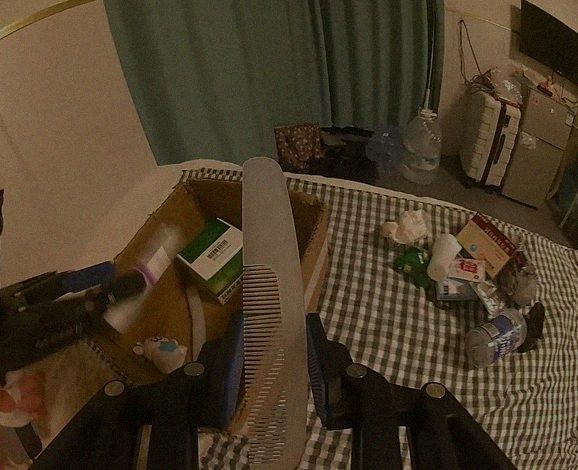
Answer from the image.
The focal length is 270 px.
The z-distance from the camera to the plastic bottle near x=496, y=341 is 248 millimetres.
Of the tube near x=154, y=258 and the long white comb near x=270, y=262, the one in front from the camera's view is the long white comb.
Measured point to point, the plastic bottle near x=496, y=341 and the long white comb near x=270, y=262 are 333 millimetres apart.
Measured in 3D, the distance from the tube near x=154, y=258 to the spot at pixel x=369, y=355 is 328 millimetres.
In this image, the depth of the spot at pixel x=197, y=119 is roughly 854 millimetres.
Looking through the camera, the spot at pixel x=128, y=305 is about 159 millimetres away.
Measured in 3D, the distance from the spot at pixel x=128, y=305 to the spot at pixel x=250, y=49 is 1232 millimetres.
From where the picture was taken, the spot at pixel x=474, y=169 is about 1362 millimetres away.
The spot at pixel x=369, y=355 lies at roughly 318 millimetres from the camera.
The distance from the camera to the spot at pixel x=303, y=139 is 1632 millimetres.
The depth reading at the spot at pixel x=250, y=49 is 996 millimetres.
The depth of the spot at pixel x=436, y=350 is 309 millimetres.
